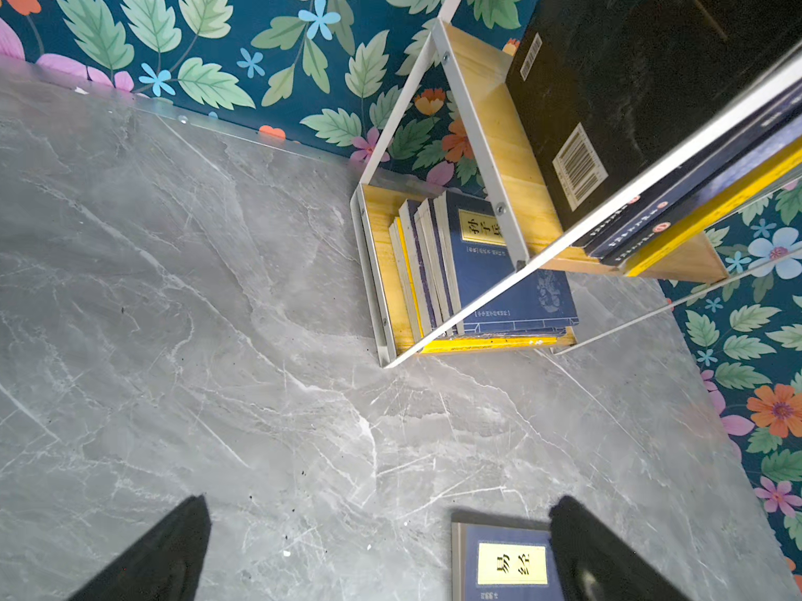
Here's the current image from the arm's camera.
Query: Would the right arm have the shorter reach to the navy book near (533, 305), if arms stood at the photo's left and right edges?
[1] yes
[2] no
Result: 1
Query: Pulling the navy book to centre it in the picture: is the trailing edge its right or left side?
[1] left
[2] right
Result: 2
